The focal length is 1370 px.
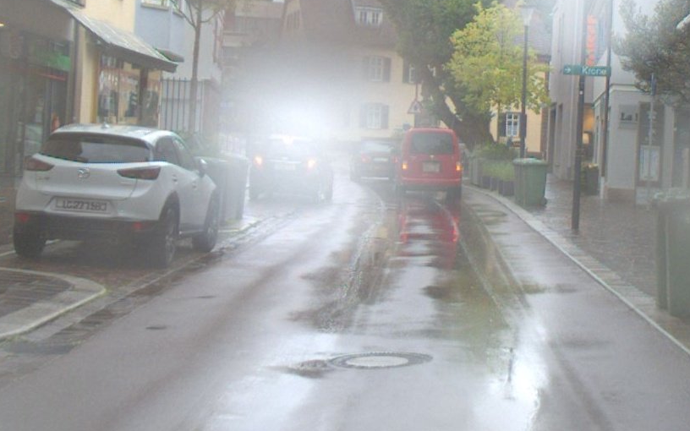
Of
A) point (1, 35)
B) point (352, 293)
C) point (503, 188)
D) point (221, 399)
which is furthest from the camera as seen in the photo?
point (503, 188)

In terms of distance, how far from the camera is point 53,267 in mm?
15338

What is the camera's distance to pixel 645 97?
122 ft

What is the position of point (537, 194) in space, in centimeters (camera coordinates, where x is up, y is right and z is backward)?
(47, 478, -3368)

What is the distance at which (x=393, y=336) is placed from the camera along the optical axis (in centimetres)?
1091

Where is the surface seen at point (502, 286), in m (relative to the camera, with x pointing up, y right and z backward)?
(-2.33, 5.38, -46.43)

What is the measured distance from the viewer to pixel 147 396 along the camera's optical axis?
27.1ft

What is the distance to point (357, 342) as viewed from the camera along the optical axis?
10.4 meters

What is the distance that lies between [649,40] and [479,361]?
24360 mm

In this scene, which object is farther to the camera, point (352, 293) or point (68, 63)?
point (68, 63)

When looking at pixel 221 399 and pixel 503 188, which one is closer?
pixel 221 399

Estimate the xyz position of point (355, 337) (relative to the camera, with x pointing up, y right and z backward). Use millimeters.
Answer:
(-909, 89, -10817)

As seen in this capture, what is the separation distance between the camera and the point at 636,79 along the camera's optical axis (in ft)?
121

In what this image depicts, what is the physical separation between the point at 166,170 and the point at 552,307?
5.21 metres

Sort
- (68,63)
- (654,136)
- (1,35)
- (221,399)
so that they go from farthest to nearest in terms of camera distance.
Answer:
(654,136)
(68,63)
(1,35)
(221,399)

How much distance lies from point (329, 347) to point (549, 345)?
167cm

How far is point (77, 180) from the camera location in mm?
15476

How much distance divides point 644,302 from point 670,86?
67.0ft

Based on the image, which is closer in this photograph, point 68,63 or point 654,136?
point 68,63

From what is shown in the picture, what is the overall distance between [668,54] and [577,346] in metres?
23.2

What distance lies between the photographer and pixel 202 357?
9.59 meters

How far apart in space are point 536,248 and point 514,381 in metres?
11.2

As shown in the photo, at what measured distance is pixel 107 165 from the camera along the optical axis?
15.5 m
